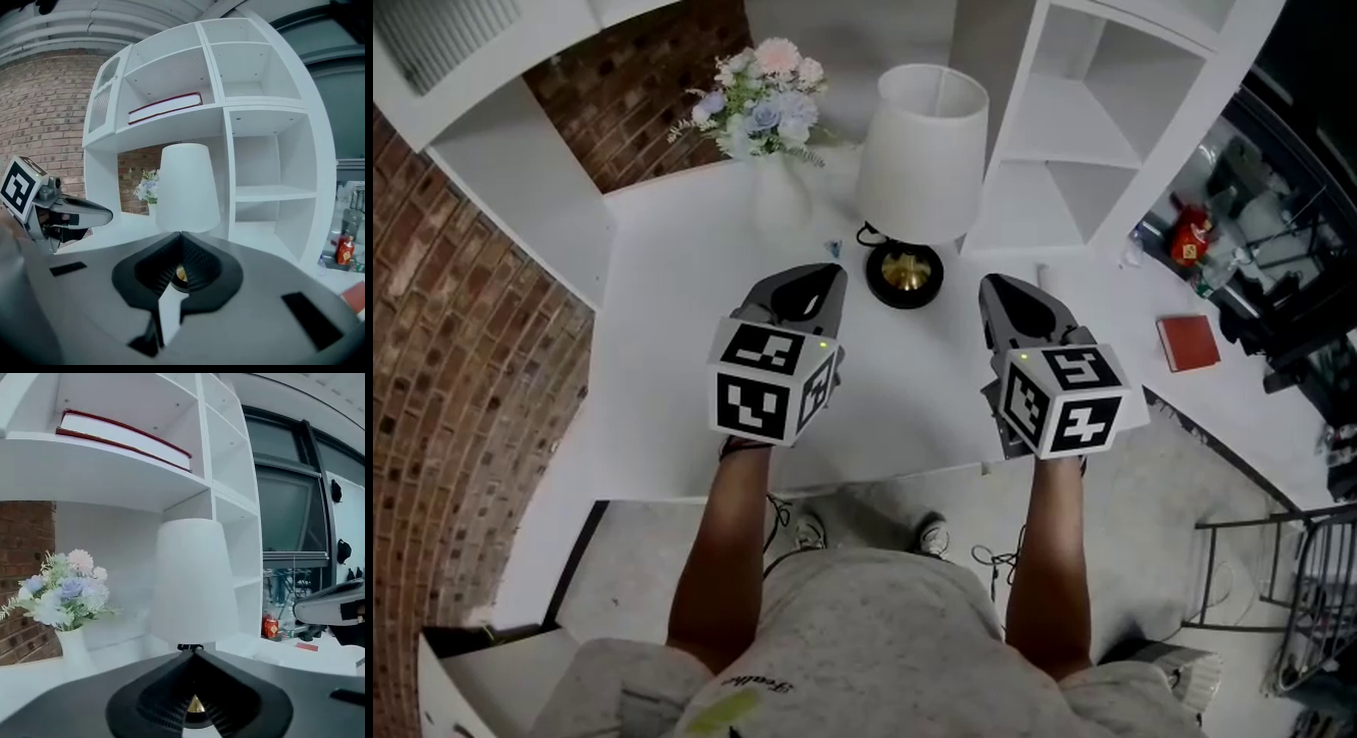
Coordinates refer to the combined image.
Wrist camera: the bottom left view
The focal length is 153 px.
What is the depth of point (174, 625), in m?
0.198
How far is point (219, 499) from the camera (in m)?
0.382
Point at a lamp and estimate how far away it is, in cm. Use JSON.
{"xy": [193, 584], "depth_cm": 19.9}
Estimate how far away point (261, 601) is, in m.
0.545
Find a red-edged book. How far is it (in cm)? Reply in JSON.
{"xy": [128, 435], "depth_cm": 20.5}
